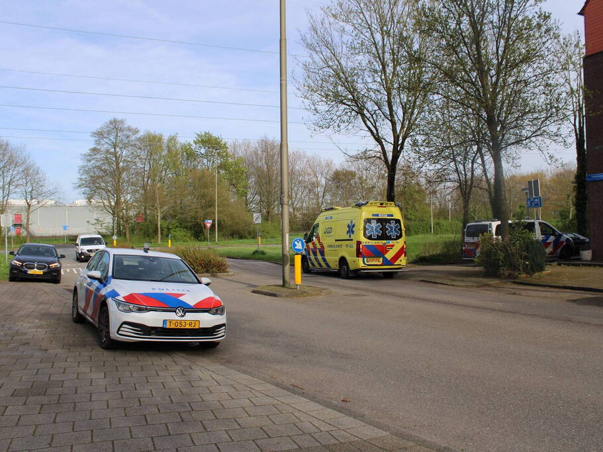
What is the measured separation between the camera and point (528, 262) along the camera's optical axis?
1705 centimetres

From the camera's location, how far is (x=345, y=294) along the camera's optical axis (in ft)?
48.5

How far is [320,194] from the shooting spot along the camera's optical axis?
69.8 metres

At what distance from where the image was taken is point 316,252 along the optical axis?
22.1 meters

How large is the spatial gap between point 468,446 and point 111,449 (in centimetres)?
262

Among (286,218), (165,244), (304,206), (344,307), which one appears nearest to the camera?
(344,307)

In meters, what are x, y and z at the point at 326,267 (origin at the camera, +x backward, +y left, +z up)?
(-21.48, -1.01, -1.64)

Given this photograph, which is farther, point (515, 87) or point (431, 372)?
point (515, 87)

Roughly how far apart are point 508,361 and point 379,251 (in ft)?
41.5

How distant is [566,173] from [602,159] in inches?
1860

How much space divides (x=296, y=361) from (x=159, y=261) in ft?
10.2

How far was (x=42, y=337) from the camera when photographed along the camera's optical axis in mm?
8015

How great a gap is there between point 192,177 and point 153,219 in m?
7.90

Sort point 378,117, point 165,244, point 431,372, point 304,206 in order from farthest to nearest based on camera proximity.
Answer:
point 304,206
point 165,244
point 378,117
point 431,372

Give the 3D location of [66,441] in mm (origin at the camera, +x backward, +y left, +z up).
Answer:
(-3955, 1719, -1574)

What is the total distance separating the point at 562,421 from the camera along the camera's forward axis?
4.56 meters

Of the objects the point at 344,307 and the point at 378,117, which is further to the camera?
the point at 378,117

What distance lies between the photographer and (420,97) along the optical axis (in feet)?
81.7

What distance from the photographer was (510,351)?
7390 mm

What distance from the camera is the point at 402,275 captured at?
68.8ft

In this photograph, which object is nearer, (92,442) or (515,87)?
(92,442)

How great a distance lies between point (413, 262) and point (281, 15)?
15.5m

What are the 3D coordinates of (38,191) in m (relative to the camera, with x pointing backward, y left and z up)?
(-60.92, 29.59, 3.88)
